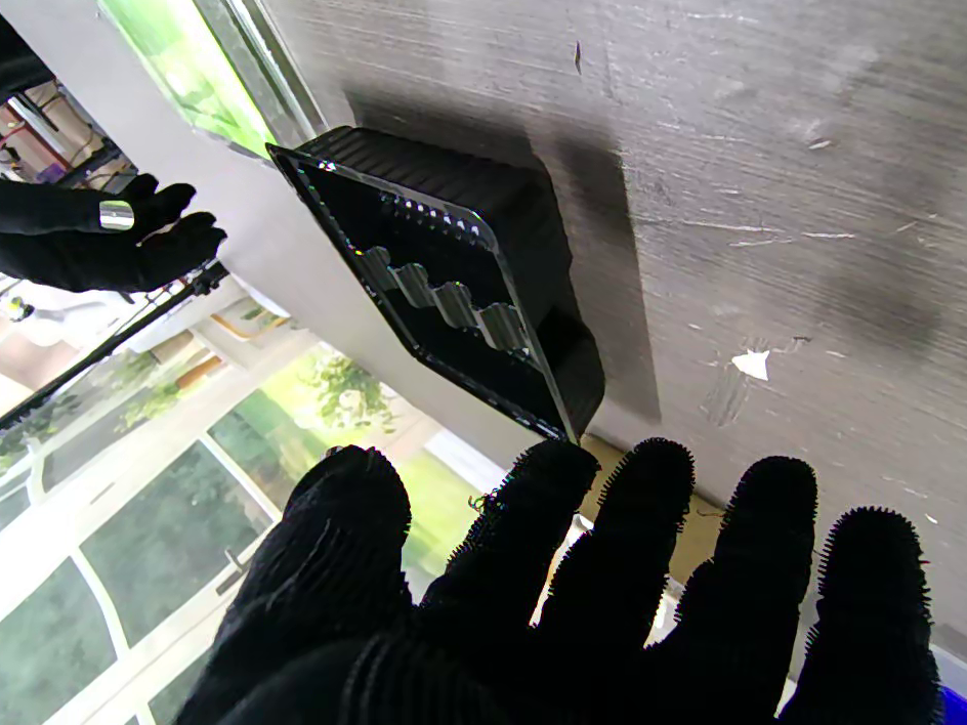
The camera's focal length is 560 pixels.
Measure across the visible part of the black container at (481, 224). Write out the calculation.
True size ≈ 15.1 cm
Edge pixels: (386, 134), (588, 420)
Apparent size = √((588 − 386)² + (420 − 134)²) = 350 px
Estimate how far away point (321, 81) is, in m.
0.25
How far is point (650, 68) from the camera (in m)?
0.14
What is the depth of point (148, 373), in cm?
98.7
